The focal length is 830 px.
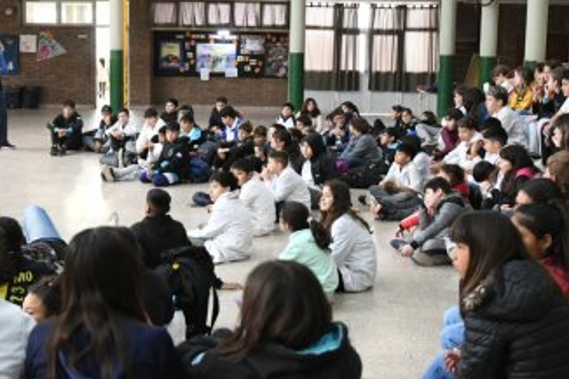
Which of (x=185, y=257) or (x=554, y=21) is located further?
(x=554, y=21)

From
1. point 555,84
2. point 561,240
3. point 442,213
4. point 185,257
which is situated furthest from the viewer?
point 555,84

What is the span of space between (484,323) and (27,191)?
309 inches

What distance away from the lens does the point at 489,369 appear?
111 inches

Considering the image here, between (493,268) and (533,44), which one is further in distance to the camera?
(533,44)

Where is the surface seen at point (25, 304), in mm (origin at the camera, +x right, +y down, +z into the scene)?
(-1035, 459, 3290)

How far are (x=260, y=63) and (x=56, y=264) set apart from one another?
17.1 meters

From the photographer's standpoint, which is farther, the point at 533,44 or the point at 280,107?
the point at 280,107

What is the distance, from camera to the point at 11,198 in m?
9.24

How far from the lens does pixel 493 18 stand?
1540 cm

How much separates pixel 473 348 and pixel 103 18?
19.3 m

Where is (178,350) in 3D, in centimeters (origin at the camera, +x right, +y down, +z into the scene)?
(-33, 51, 263)

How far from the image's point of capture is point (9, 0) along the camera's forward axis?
2039 cm

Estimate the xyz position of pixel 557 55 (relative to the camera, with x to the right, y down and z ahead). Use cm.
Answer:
(662, -327, 2041)

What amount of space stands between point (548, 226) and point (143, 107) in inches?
702

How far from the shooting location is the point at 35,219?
5.57 m

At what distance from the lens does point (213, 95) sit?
21051 millimetres

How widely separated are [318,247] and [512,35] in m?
16.2

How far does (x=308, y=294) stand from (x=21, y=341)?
0.83 meters

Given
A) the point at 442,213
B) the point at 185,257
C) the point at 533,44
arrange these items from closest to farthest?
the point at 185,257
the point at 442,213
the point at 533,44

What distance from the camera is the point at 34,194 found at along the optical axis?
955cm

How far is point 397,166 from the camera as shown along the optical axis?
954cm

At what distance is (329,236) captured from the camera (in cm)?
573
